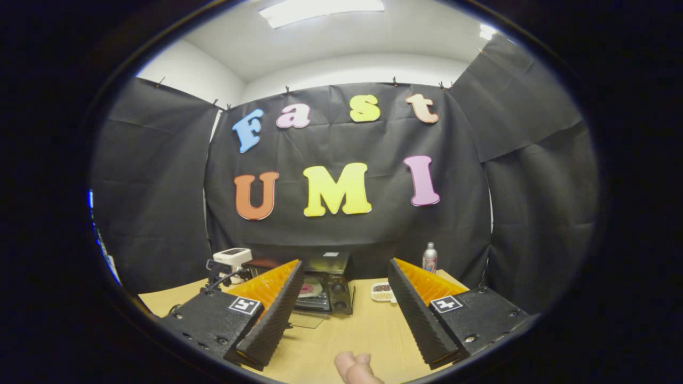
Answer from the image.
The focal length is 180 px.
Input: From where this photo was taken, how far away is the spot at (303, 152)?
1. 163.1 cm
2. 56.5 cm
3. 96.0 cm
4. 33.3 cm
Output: 3. 96.0 cm
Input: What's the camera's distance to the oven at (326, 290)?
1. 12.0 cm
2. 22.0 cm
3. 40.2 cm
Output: 3. 40.2 cm
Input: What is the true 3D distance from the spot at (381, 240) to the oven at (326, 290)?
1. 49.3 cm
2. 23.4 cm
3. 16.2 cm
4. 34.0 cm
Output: 1. 49.3 cm
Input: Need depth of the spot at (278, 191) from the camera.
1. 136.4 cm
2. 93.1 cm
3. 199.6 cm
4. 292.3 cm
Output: 2. 93.1 cm
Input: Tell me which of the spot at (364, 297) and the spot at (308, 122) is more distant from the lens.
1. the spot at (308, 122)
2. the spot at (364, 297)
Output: 1. the spot at (308, 122)
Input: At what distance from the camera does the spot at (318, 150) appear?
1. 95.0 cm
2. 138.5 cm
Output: 1. 95.0 cm
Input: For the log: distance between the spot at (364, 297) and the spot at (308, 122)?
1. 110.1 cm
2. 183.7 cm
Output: 1. 110.1 cm
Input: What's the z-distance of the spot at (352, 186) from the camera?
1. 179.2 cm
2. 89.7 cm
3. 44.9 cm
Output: 2. 89.7 cm
